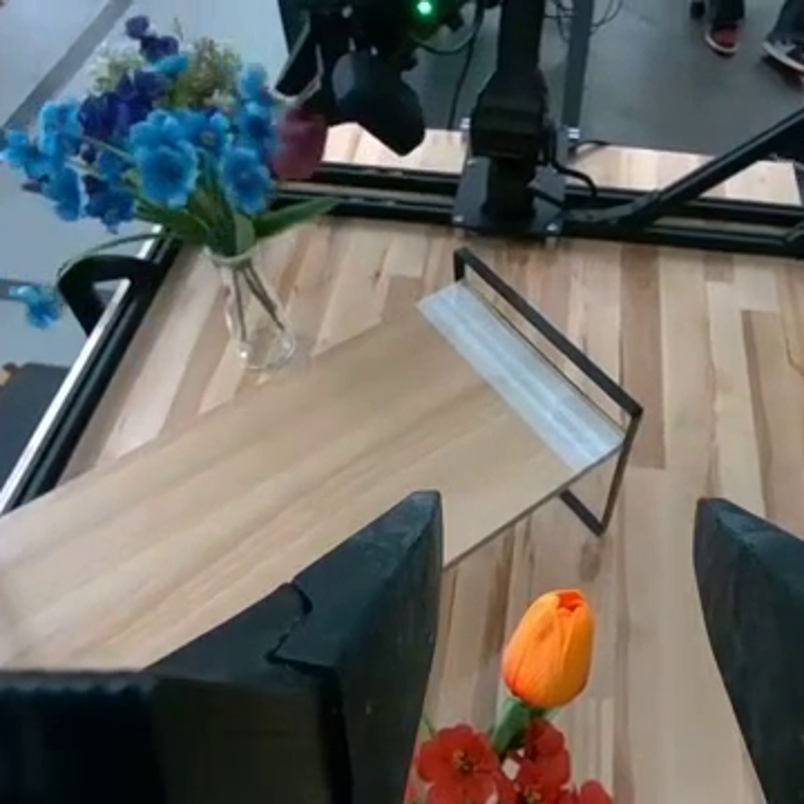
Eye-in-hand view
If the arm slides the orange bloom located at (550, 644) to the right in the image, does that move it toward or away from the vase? Away from
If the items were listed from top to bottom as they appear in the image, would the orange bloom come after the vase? Yes
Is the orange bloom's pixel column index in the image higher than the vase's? Yes
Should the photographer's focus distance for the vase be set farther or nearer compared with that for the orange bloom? Farther
